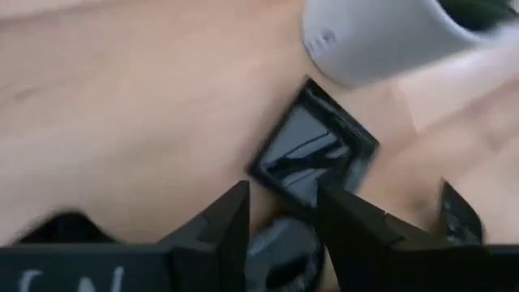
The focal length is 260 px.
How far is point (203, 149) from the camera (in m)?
0.134
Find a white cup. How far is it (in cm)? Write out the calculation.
Pixel: (381, 40)
Edge pixels: (303, 42), (487, 42)
Apparent span = 487 - 303 = 184 px
Actual span ≈ 8.7 cm
Depth = focal length * actual span / apparent span = 260 * 8.7 / 184 = 12.3 cm
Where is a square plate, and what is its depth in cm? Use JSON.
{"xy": [316, 154], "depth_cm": 14.7}
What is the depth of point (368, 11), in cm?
11.4
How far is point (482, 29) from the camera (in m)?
0.102
